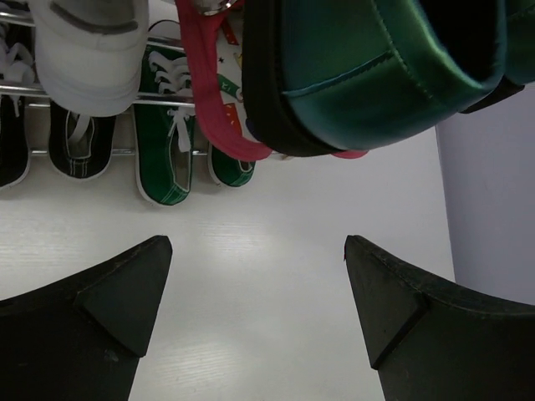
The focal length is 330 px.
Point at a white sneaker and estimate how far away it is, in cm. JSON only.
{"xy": [89, 41], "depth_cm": 19.7}
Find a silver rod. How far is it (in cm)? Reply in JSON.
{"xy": [17, 17], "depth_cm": 23.6}
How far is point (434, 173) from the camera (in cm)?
80.7
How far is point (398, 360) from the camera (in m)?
0.092
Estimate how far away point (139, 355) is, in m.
0.116
